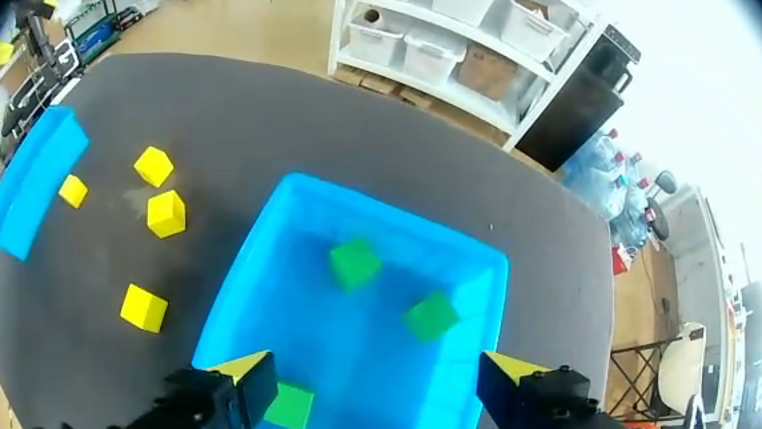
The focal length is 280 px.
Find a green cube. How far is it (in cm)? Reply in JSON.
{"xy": [433, 316], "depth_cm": 20.1}
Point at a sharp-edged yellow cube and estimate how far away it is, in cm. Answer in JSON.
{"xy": [155, 167], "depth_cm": 20.8}
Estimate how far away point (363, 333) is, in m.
0.217
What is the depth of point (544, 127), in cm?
120.7
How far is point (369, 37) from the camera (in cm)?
108.6
